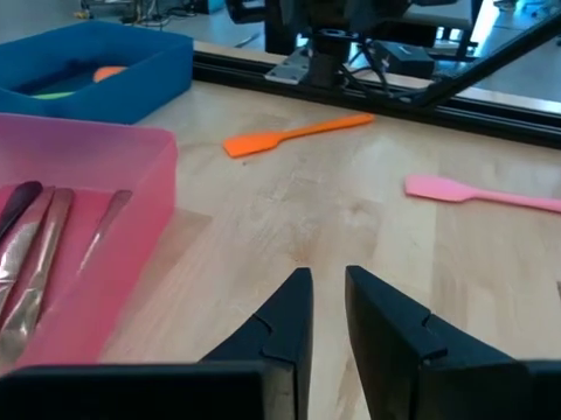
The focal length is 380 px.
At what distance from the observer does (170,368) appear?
3.6 cm

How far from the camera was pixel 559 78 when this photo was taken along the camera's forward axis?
9.380ft

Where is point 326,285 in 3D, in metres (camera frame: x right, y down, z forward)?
(0.034, 0.056, 0.280)

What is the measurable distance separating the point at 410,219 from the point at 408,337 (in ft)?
0.970

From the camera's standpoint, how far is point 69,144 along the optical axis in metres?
0.334

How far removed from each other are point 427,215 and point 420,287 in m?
0.093

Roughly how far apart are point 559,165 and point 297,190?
318 mm

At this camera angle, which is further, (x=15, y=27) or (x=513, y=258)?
(x=15, y=27)

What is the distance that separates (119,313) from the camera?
0.255 meters

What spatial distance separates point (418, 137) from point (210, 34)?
12.573 feet

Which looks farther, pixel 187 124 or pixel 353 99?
pixel 353 99

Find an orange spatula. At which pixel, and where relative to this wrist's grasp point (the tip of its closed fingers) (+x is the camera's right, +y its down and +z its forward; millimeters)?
[296, 132], offset (7, -115, 353)

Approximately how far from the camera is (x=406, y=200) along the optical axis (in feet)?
1.204

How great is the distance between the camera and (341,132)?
474mm

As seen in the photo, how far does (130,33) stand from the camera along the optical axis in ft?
1.855

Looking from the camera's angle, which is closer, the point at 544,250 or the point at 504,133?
the point at 544,250

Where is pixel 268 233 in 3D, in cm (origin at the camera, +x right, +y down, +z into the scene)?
(-1.0, 2.0, 32.2)

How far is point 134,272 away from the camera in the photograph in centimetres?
27.1
